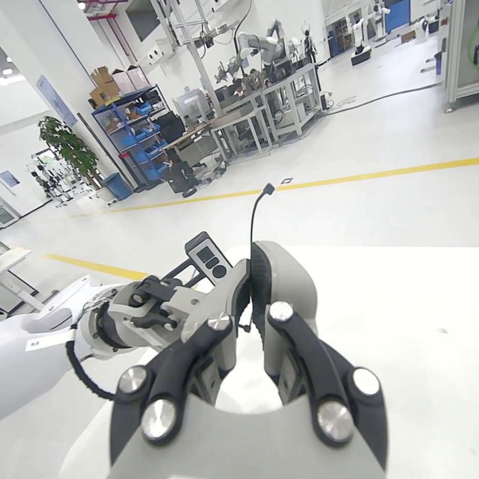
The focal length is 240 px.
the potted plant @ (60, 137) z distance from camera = 4401 mm
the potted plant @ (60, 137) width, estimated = 520 mm
